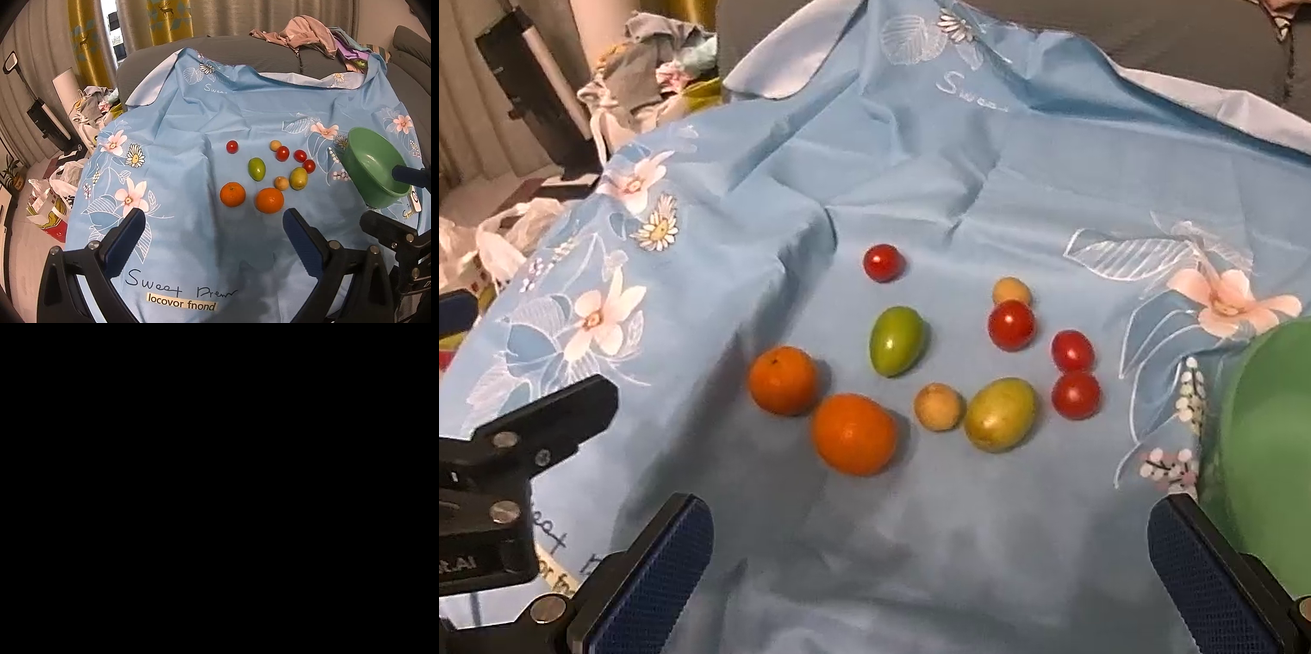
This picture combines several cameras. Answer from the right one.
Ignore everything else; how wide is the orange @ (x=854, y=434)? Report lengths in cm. 4.7 cm
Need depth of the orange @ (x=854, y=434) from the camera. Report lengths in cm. 26.8 cm
